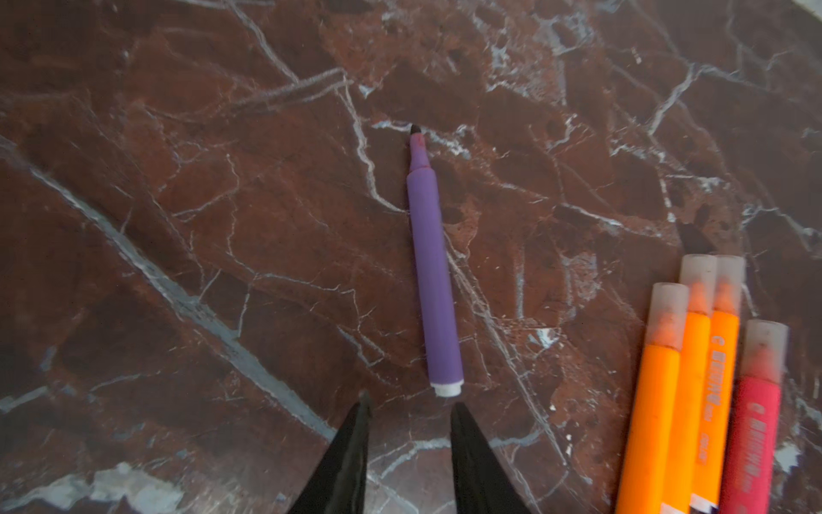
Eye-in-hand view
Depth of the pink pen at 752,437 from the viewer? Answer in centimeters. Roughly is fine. 16 cm
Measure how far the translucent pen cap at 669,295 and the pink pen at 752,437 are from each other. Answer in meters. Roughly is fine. 0.08 m
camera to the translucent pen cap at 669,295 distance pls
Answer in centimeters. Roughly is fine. 16 cm
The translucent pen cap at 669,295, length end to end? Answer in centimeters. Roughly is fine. 3 cm
